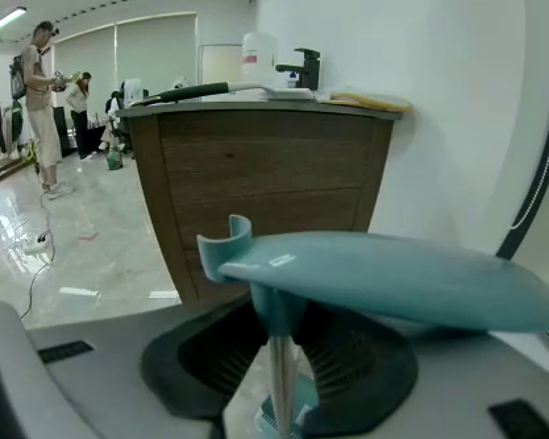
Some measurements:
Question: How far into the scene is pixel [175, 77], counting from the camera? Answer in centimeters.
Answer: 296.2

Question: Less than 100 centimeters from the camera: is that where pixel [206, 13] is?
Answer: no

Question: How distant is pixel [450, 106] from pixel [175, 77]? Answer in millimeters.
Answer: 4320

